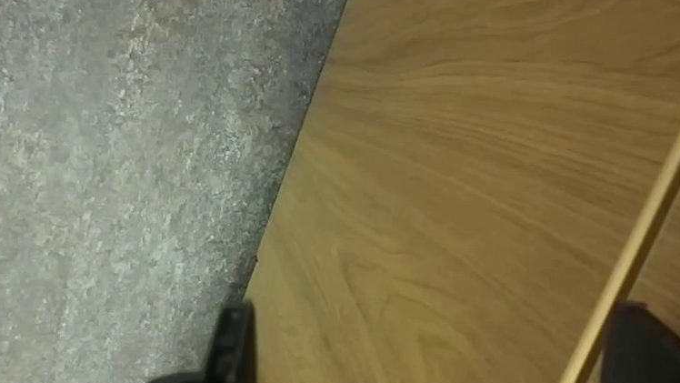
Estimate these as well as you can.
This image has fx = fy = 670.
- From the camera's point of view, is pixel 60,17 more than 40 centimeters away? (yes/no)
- Yes
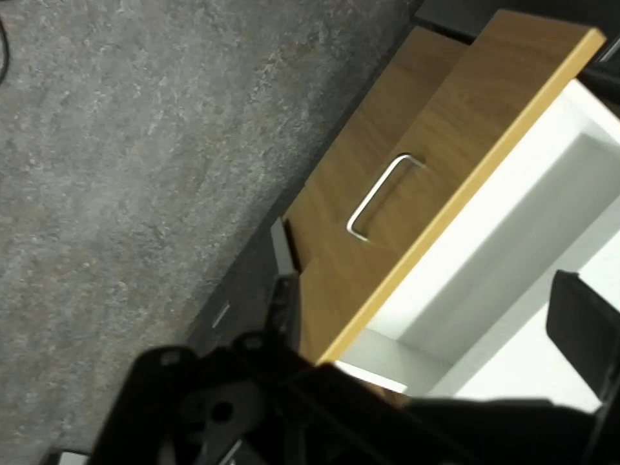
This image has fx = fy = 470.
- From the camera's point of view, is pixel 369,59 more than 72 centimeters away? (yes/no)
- Yes
